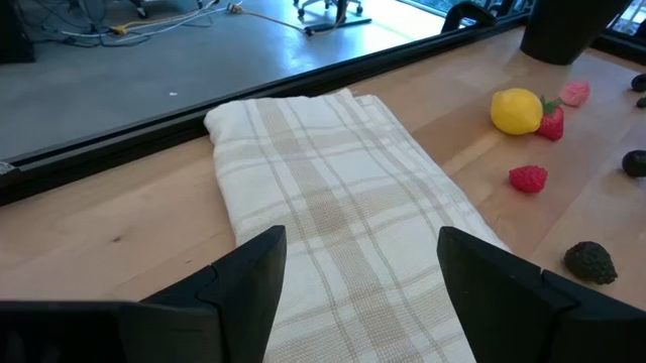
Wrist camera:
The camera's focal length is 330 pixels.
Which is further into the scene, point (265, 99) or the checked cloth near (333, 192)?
Point (265, 99) lies farther out.
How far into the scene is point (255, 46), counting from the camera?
Maybe 236.6 centimetres.
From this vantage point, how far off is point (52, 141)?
146.2 centimetres from the camera.
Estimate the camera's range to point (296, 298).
Around 17.7 centimetres.
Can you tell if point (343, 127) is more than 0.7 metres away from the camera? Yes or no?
no
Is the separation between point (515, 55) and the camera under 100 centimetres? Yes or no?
yes
